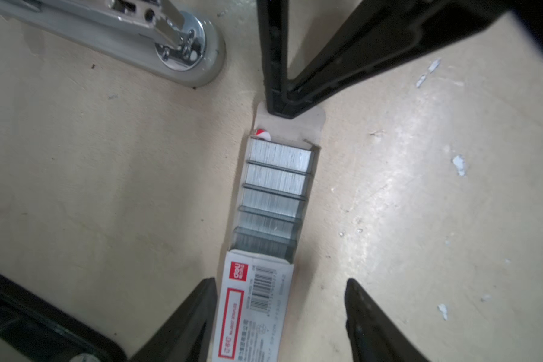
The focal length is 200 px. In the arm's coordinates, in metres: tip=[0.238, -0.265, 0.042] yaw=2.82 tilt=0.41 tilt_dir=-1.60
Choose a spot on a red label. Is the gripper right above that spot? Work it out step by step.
Red label: at (238, 270)
Where the gripper would land: (280, 268)
Offset right in the picture: about -0.025 m
Offset up in the picture: about -0.002 m
Picture right, in the arm's axes = (cos(yaw), sin(yaw)) = (cos(2.82), sin(2.82)) = (-0.949, 0.316)
Picture up, in the arm's axes = (-sin(yaw), cos(yaw)) = (-0.316, -0.949)
Move = offset right * picture right + offset up * picture up = -0.025 * (-0.949, 0.316) + (-0.002) * (-0.316, -0.949) = (0.024, -0.006) m
Target = tip + move = (0.238, -0.265) + (0.024, -0.006) = (0.262, -0.271) m
Length of the move = sqrt(0.024^2 + (-0.006)^2) = 0.025 m
Lined up (within 0.02 m)? 0.025 >= 0.02, so no
